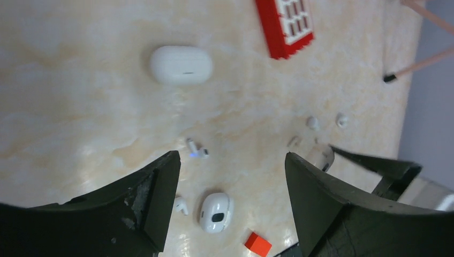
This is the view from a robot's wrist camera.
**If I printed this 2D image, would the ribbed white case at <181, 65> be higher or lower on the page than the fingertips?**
higher

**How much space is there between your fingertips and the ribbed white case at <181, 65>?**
0.126m

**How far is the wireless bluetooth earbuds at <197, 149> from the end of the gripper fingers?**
0.144m

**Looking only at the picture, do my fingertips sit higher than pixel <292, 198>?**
yes

